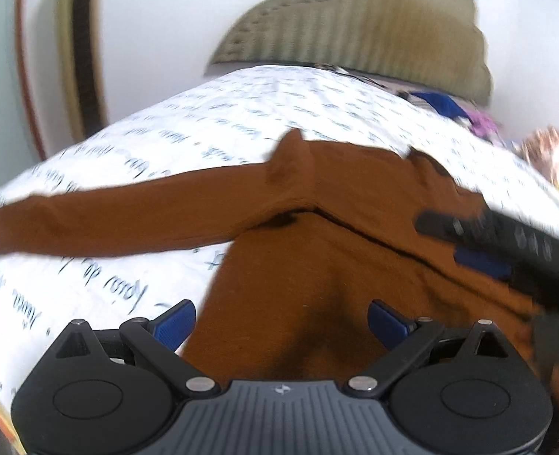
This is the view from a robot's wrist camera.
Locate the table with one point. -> no table in view
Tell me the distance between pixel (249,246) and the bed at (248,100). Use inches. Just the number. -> 12.6
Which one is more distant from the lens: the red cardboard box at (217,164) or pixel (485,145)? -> not found
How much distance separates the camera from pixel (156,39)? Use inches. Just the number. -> 28.8
